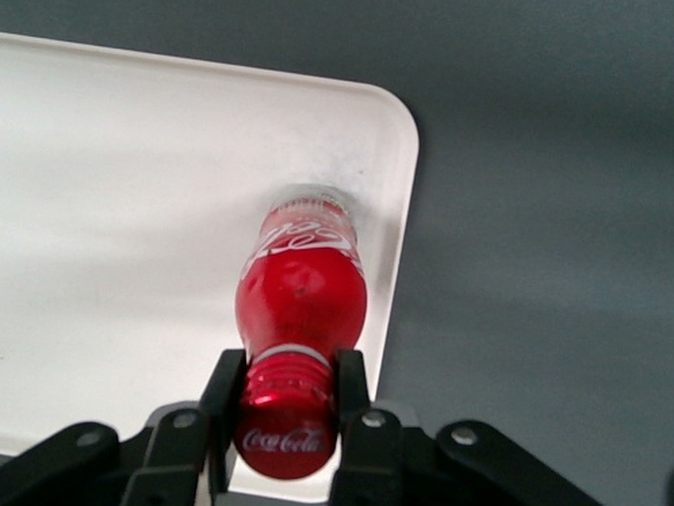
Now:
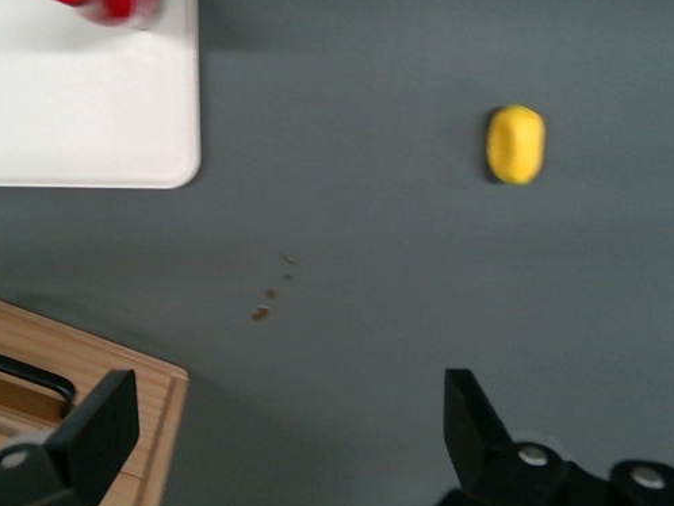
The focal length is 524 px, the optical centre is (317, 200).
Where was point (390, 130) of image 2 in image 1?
[669, 453]
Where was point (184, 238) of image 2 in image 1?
out of view
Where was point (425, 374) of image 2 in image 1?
out of view
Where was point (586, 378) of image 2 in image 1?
out of view
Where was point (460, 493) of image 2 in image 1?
on the gripper
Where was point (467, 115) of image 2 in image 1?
out of view
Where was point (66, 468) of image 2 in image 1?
on the gripper
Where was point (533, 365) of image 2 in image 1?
out of view
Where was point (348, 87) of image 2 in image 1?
[613, 382]
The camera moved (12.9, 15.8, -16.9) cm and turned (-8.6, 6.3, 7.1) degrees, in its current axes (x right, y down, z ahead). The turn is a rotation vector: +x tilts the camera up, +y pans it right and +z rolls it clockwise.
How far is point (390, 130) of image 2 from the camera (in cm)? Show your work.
Same point in image 1: (669, 453)
Lens distortion: small
Without the rotation = (669, 453) rotated by (8.6, -6.3, -7.1) degrees = (596, 313)
Parallax in x = 596 − 390 = 206 px
Pixels from centre = 596 − 317 = 279 px
Depth = (focal length × move right − pixels from centre × move ahead) / parallax = (524 × 12.9 − 279 × (-16.9)) / 206 = (6759.6 − (-4715.1)) / 206 = 11474.7 / 206 = 55.7 cm
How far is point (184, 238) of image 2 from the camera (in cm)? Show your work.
Same point in image 1: out of view, so can't triangulate
Estimated depth ≈ 56.1 cm
